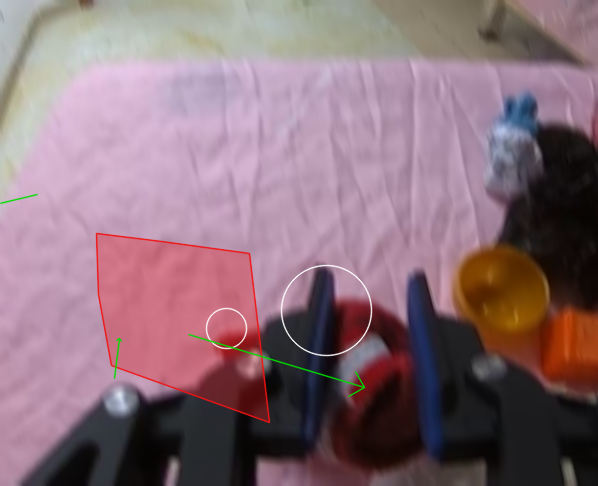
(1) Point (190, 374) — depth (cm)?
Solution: Roughly 16.7 cm from the viewpoint.
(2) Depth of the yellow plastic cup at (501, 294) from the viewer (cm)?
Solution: Around 16.9 cm.
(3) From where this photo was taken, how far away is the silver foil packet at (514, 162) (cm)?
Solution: The silver foil packet at (514, 162) sits about 19.4 cm away.
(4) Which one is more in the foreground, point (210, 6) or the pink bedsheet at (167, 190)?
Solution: The nearer one is the pink bedsheet at (167, 190).
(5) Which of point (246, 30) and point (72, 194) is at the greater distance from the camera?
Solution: Point (246, 30) is more distant.
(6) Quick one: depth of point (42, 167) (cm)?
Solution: 23.6 cm or so.
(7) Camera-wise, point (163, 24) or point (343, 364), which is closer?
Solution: Point (343, 364), by the look of it.
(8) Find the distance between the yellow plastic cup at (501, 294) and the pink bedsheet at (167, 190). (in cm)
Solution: Just about 17.2 cm.
